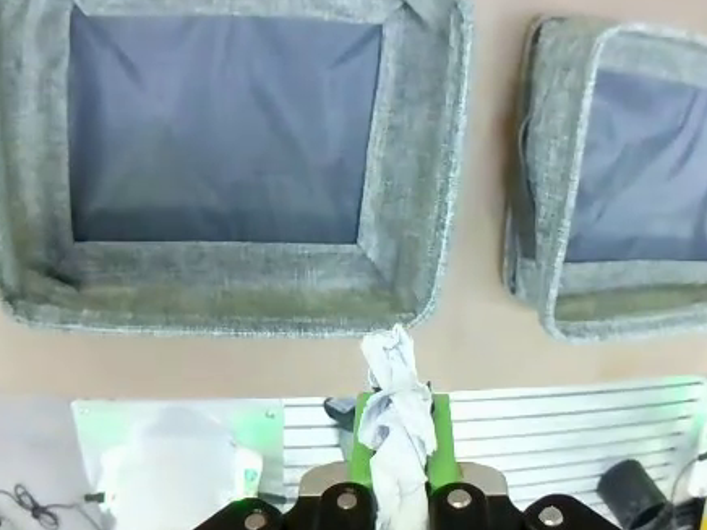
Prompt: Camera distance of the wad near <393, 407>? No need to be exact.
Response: 134 mm.

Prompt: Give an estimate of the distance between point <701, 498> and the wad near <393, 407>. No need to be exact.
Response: 940 mm.

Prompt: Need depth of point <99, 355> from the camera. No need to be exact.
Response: 436 mm.

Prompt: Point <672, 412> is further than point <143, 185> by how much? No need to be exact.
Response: 360 mm.

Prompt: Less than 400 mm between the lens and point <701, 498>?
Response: No.

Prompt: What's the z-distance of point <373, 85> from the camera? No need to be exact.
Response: 382 mm.

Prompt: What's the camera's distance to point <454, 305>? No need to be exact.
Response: 461 mm.

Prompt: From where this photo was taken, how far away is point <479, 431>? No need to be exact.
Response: 704 mm.

